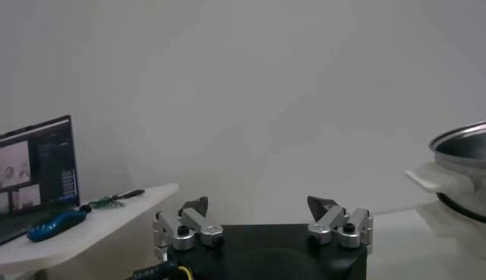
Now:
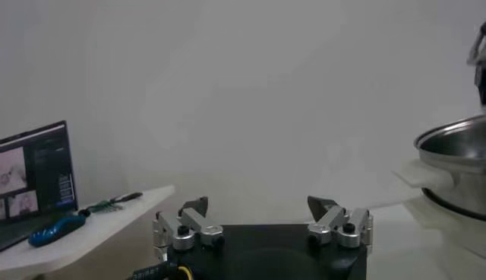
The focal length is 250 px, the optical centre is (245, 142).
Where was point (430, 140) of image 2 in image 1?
[447, 142]
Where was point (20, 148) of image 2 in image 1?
[25, 142]
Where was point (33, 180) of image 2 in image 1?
[36, 174]
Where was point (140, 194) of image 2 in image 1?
[143, 191]
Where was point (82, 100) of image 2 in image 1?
[87, 96]
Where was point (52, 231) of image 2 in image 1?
[51, 226]
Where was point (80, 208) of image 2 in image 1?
[81, 203]
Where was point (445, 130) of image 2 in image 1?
[464, 132]
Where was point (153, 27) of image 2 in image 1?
[160, 23]
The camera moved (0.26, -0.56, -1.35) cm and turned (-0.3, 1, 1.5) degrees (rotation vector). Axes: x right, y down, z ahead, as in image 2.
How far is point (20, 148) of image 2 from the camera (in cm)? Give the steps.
Same point in image 1: (25, 142)
Lens distortion: small
With the camera's turn undone = (25, 142) rotated by (0.3, -1, -1.5) degrees = (17, 147)
Disparity in x = 17 - 20 = -3 px, too small to triangulate
Estimated depth ≈ 70.7 cm
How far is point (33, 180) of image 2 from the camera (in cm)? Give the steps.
Same point in image 1: (36, 174)
Lens distortion: small
With the camera's turn undone = (36, 174) rotated by (0.3, -1, -1.5) degrees = (30, 179)
Disparity in x = 30 - 33 = -3 px, too small to triangulate
Estimated depth ≈ 69.1 cm
